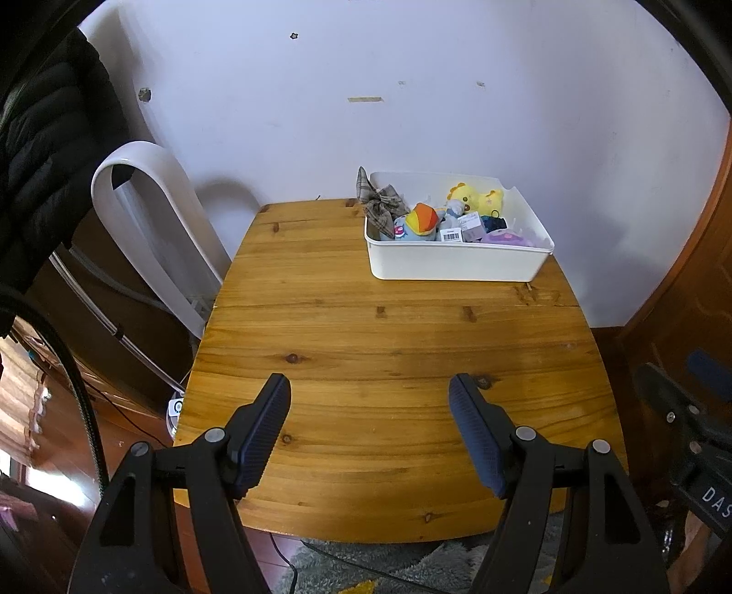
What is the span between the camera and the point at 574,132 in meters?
0.415

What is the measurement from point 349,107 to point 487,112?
292 mm

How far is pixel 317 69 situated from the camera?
36.4cm

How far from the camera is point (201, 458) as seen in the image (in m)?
0.063

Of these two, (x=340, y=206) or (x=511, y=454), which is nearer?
(x=511, y=454)

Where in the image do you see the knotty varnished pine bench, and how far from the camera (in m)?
(367,347), 0.372 m

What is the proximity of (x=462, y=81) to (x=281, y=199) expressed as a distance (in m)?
0.471

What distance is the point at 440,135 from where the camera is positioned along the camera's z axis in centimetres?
51.1

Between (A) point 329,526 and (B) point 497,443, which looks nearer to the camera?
(B) point 497,443

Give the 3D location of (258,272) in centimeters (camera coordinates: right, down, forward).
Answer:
(-17.6, -5.7, 43.6)

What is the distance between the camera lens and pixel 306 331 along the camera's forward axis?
37.7 centimetres

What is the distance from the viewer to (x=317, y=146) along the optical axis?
494 mm

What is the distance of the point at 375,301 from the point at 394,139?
0.364m

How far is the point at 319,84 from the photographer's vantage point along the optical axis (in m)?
0.390

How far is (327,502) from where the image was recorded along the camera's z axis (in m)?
0.241

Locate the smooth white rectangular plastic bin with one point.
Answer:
[457, 262]

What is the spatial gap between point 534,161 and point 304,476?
0.757 m

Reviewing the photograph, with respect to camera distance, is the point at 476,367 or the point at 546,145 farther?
the point at 546,145

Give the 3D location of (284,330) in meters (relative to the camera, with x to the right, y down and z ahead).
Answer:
(-0.111, 0.033, 0.373)
